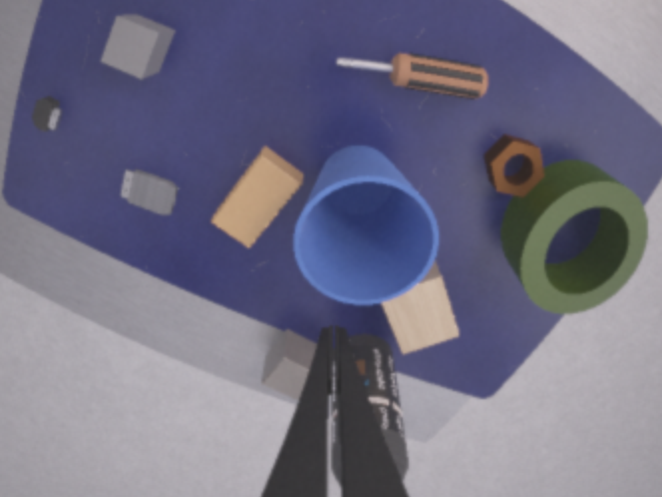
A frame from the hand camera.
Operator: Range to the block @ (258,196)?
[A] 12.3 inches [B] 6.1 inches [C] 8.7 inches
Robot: A
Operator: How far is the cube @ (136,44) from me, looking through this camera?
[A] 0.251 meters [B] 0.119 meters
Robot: A
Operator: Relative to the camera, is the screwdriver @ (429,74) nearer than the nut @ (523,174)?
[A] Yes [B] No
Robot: A
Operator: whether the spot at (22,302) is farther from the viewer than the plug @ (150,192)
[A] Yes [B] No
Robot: A
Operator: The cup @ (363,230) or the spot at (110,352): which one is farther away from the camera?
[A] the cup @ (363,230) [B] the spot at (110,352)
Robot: B
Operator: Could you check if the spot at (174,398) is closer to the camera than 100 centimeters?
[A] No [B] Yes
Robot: A
